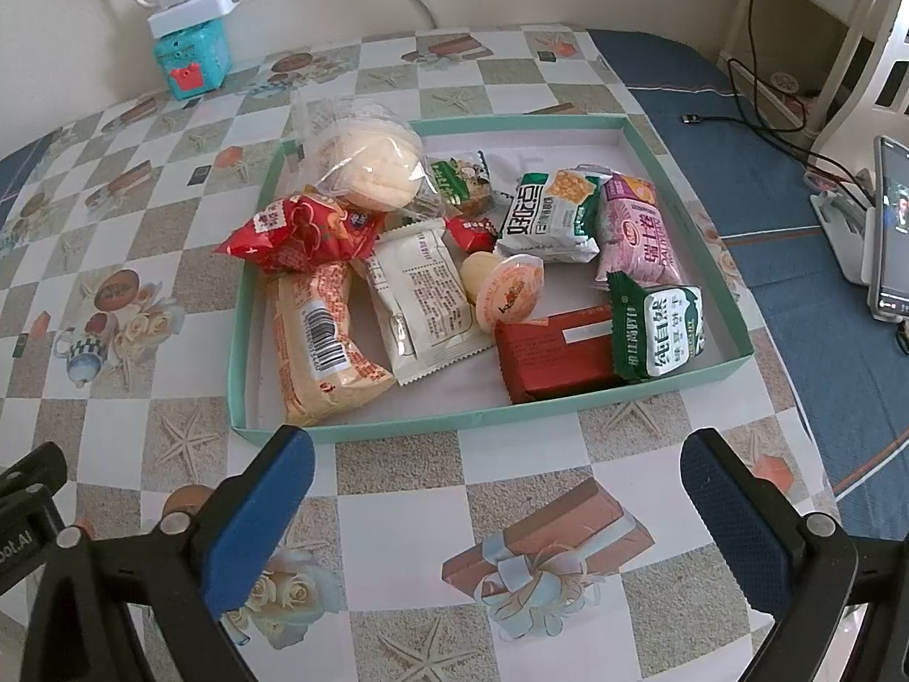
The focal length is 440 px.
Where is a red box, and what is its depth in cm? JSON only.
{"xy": [555, 354], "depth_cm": 22.2}
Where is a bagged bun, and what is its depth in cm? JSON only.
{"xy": [378, 167], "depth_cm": 22.8}
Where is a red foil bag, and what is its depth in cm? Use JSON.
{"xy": [303, 233], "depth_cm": 20.3}
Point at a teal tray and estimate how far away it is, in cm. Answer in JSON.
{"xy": [238, 340], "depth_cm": 21.8}
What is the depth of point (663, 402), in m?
0.239
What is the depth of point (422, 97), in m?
0.394
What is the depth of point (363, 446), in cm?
21.7
